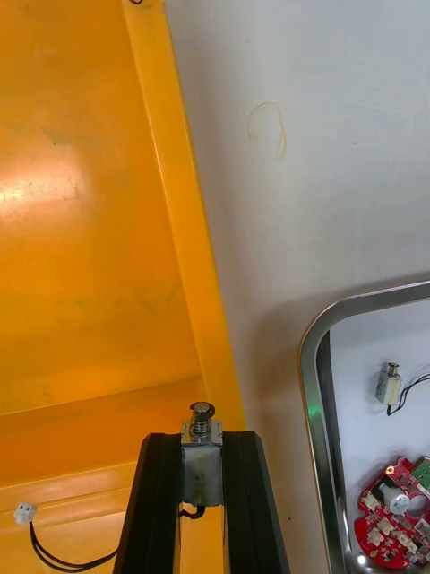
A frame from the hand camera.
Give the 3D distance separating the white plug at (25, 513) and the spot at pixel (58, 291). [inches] Around 4.8in
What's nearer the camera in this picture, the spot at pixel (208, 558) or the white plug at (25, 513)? The white plug at (25, 513)
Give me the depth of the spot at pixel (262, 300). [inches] Around 9.3in
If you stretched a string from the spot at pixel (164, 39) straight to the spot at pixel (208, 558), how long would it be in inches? Around 13.8in
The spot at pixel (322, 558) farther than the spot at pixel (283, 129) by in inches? Around 3.0in
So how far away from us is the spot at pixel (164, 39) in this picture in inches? Around 5.4in
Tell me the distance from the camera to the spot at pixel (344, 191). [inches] Around 8.7in
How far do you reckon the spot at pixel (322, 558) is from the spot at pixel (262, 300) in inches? Around 9.1in
